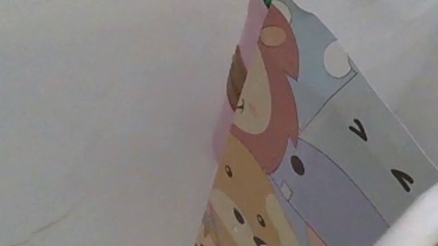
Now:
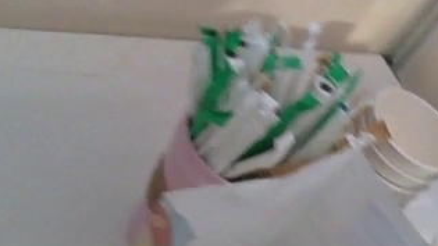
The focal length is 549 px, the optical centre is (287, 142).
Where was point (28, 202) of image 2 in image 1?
[101, 130]
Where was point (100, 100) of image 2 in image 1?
[156, 15]
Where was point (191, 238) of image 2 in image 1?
[328, 41]
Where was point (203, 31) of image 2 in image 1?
out of view
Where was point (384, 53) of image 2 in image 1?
out of view
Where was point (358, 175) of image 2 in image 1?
out of view
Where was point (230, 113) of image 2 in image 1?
out of view
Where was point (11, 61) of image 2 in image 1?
out of view
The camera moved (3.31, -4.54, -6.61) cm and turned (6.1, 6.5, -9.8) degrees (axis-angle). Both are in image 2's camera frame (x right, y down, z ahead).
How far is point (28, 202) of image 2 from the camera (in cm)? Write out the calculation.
Match in image 1: (101, 130)
Lens distortion: small
With the camera's turn undone = (101, 130) rotated by (-6.1, -6.5, 9.8) degrees = (29, 151)
Parallax in y = 151 − 202 = -51 px
Pixels from centre = 151 − 142 = 9 px
Depth = (focal length × move down − pixels from centre × move ahead) ÷ parallax = (549 × (-4.54) − 9 × (-6.61)) ÷ (-51) = (-2492.46 − (-59.49)) ÷ (-51) = -2432.97 ÷ (-51) = 47.7 cm
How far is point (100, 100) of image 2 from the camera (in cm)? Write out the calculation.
Match in image 1: (156, 15)
Lens distortion: small
With the camera's turn undone = (156, 15) rotated by (-6.1, -6.5, 9.8) degrees = (111, 46)
Parallax in y = 46 − 100 = -54 px
Pixels from centre = 46 − 142 = -96 px
Depth = (focal length × move down − pixels from centre × move ahead) ÷ parallax = (549 × (-4.54) − (-96) × (-6.61)) ÷ (-54) = (-2492.46 − 634.56) ÷ (-54) = -3127.02 ÷ (-54) = 57.9 cm
